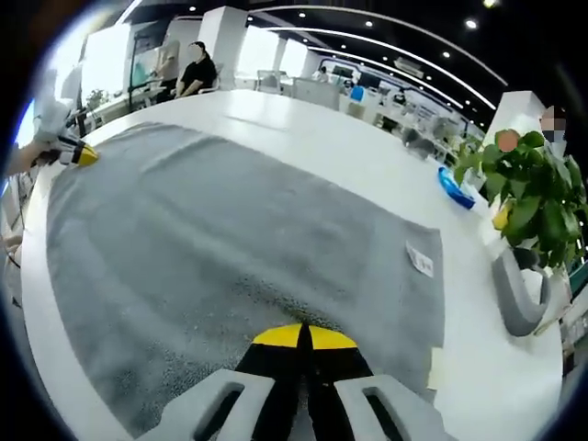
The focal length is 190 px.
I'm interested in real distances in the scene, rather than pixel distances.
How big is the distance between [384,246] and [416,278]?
4.9 centimetres

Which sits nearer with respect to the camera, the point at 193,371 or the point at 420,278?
the point at 193,371

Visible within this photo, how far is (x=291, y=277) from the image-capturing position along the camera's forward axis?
0.144 m

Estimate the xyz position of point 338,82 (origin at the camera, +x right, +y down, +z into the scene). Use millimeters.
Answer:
(979, -3956, 3871)

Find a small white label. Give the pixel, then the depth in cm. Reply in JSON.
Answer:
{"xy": [420, 260], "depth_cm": 19.1}

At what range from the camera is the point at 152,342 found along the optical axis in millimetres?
82

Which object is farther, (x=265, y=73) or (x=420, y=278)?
(x=265, y=73)

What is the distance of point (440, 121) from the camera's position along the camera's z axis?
1.888 m

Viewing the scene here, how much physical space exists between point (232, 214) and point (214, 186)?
0.052 metres

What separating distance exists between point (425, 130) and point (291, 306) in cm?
283.9

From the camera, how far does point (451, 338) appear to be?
0.419 feet

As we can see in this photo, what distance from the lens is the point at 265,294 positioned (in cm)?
13.0

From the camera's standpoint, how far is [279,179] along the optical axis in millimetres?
233

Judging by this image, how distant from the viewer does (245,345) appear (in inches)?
3.93

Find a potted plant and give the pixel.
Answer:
[533,184]

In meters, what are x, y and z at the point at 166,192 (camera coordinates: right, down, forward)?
(-0.148, -0.046, 0.175)

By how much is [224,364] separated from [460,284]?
0.266 meters

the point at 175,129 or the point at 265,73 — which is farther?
the point at 265,73

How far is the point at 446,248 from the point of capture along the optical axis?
0.225 m
